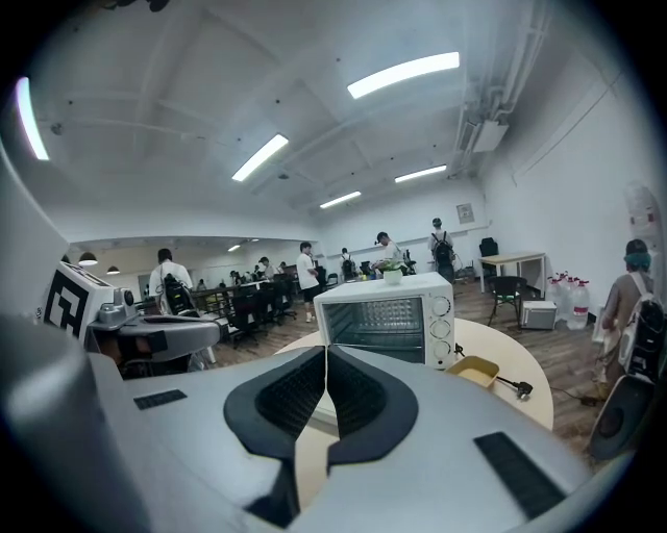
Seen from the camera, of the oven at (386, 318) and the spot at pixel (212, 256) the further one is the spot at pixel (212, 256).
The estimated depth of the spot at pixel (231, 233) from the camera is 3.1 metres.
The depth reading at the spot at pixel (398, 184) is 4.1 metres.
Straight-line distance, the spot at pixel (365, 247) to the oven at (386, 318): 4.4 metres.
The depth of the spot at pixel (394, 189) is 4.2 metres.
